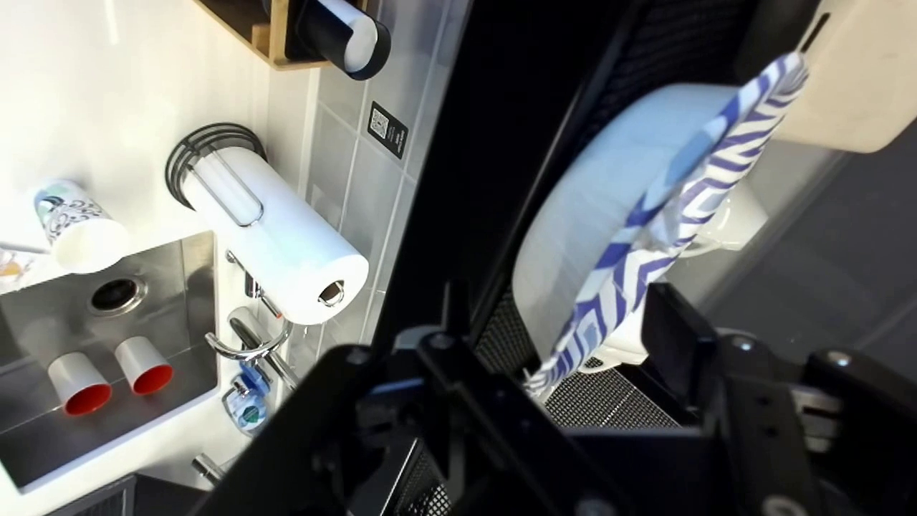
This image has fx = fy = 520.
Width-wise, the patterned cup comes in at 0.083 meters.
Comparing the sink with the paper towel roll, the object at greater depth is the sink.
